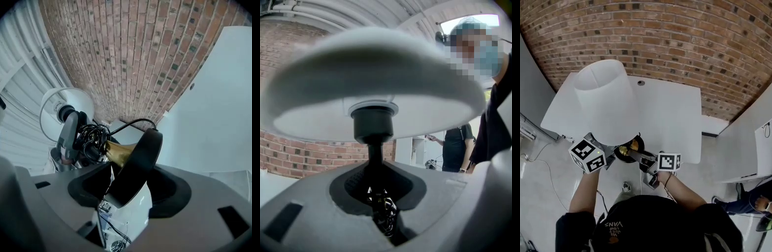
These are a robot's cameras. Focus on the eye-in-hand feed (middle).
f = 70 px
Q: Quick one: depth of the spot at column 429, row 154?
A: 149.2 centimeters
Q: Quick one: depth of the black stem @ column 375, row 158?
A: 9.0 centimeters
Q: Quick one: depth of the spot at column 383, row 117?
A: 8.5 centimeters
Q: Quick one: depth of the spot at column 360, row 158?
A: 72.8 centimeters
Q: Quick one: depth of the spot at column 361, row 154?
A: 73.8 centimeters
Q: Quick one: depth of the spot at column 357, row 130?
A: 8.0 centimeters
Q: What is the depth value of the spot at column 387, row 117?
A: 8.9 centimeters
